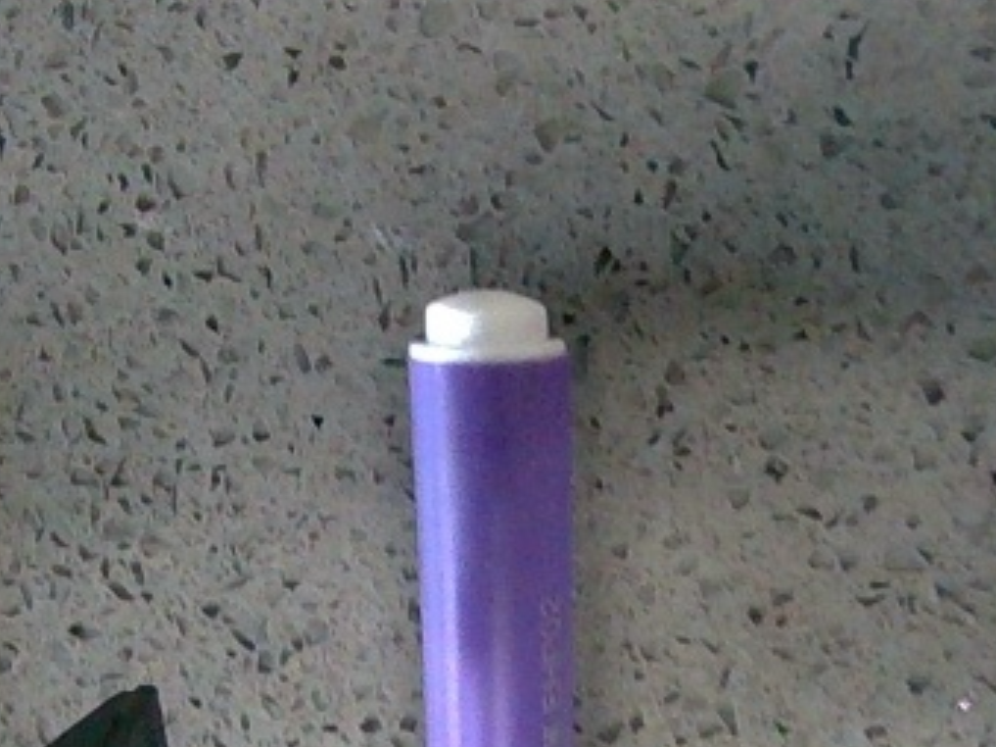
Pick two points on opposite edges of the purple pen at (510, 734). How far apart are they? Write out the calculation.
Actual size ~ 1.5 cm
Edge pixels: (426, 739), (570, 732)
Apparent size = sqrt((570 - 426)**2 + (739 - 732)**2) = 144 px
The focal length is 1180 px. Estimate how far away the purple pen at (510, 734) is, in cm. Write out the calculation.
Distance from the camera = focal length * actual size / apparent size = 1180 * 1.5 / 144 = 12.3 cm
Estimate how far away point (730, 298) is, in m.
0.12
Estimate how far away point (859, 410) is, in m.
0.12
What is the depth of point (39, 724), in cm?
14.2
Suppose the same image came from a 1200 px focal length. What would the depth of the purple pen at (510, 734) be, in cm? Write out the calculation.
Distance from the camera = focal length * actual size / apparent size = 1200 * 1.5 / 144 = 12.5 cm
